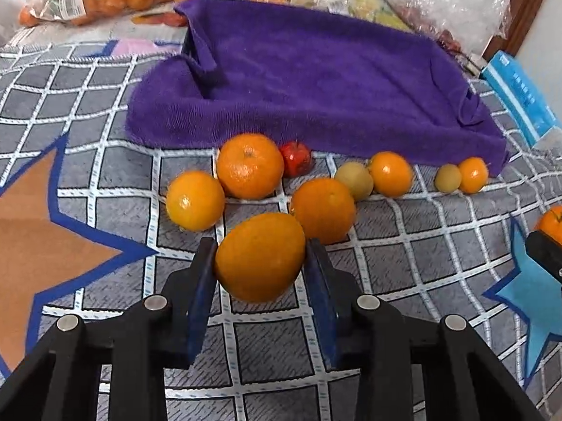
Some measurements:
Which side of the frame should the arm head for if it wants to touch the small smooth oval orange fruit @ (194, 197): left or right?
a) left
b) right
a
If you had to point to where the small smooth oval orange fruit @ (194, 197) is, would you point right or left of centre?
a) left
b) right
a
